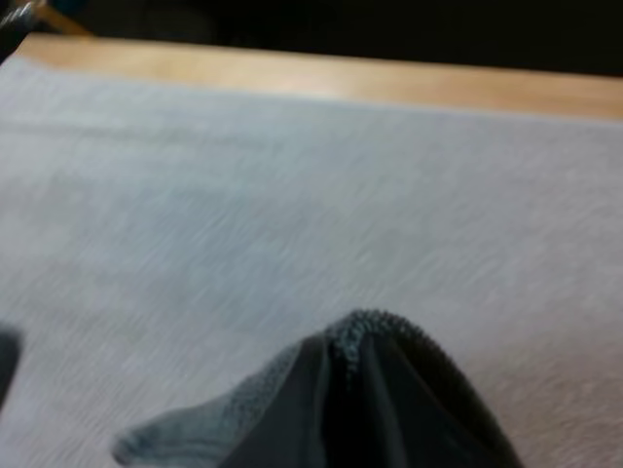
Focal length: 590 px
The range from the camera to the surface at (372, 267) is 49.5 centimeters.
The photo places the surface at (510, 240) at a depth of 46.4 centimeters.
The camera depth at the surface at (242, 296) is 52.0 centimeters.
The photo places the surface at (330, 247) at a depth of 51.9 centimeters.
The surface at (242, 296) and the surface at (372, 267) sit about 11.7 centimeters from each other.
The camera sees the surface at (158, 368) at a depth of 50.6 centimeters.
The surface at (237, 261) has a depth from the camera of 53.8 centimeters.
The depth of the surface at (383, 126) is 54.6 centimeters.
